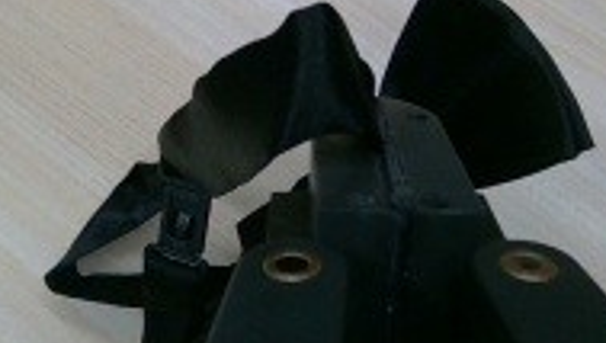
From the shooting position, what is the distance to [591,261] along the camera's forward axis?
0.210 metres

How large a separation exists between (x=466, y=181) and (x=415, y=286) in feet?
0.051

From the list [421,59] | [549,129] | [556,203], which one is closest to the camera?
[549,129]

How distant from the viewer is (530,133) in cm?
12.7

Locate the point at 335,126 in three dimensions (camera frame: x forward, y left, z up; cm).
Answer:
(10.6, -0.5, 0.7)

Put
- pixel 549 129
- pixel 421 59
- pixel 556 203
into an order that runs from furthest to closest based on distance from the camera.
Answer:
pixel 556 203, pixel 421 59, pixel 549 129

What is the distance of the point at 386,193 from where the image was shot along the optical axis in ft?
0.285

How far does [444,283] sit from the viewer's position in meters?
0.083

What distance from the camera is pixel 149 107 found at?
0.219 meters

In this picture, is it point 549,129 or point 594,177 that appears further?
point 594,177

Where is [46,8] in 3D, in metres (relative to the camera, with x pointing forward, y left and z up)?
(0.228, 0.085, 0.054)

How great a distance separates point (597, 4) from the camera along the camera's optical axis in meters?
0.230

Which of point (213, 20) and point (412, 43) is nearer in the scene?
point (412, 43)

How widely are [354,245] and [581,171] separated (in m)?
0.156

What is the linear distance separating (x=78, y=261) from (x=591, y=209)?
0.154 metres

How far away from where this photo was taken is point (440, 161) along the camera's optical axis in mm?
94

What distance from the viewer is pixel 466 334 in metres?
0.079

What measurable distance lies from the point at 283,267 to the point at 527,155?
0.226ft

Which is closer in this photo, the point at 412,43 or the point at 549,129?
the point at 549,129

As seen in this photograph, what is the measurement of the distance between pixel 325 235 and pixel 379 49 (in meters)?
0.151

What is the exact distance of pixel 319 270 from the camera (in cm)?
7.5

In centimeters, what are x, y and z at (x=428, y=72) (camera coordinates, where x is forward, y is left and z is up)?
(14.5, -2.6, 2.1)

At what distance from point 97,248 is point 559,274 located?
0.158 meters
